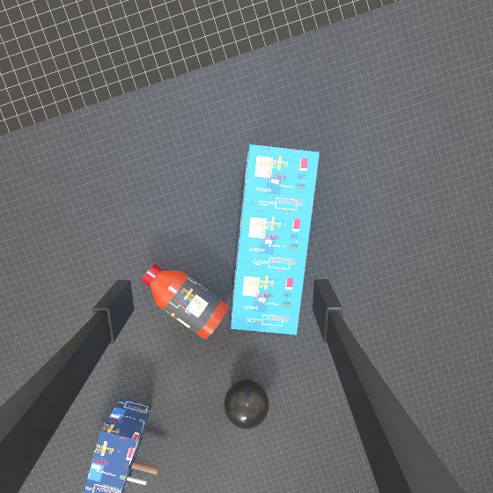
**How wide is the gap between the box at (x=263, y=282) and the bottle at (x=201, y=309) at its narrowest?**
0.7 centimeters.

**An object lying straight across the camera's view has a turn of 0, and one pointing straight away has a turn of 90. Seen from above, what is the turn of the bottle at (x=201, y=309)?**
37 deg.

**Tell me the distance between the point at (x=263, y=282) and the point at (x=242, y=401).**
20.6 centimeters.

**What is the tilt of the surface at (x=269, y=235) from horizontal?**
0 deg.

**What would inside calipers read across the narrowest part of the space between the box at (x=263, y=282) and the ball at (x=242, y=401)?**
11.7 centimeters.

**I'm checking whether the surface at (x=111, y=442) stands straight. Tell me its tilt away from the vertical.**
90 deg.

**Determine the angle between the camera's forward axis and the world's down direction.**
7 deg.

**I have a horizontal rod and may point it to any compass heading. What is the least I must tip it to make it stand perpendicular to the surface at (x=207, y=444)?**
90 deg.

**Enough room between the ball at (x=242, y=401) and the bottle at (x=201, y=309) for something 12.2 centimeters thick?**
No.

